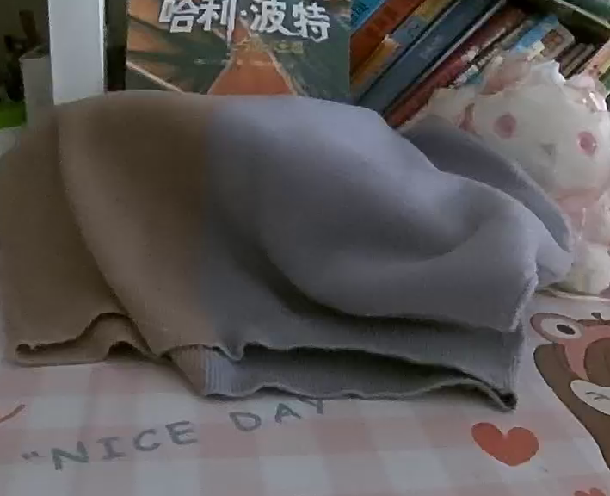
So how far away from us is the spot at pixel (244, 9) in this picture? Use millimeters.

477

Report the depth value at the spot at pixel (498, 99). Use millimeters.

485

Check if the spot at pixel (391, 15) is closer to camera than the spot at pixel (595, 158). Return a boolean.

False

Camera-to-spot at pixel (324, 270) range? Use millimeters.

347

Tell me how far into the scene the spot at pixel (304, 19) sits, measured from the camera. Use millimeters.

474

